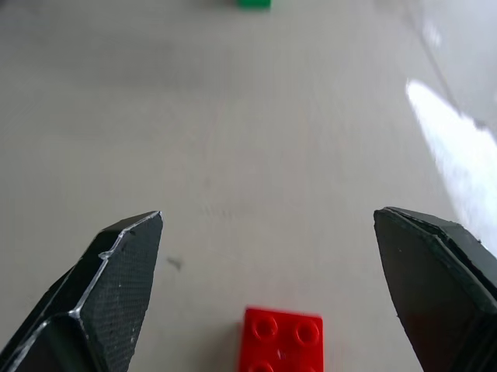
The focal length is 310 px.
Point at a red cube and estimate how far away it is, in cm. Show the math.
Pixel: (280, 340)
Endpoints: (241, 339), (323, 339)
Apparent size = 323 - 241 = 82 px
Physical size: about 3.1 cm
Depth = focal length * physical size / apparent size = 310 * 3.1 / 82 = 11.7 cm
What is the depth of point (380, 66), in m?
0.27
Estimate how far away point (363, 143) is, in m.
0.21
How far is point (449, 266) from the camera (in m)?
0.06
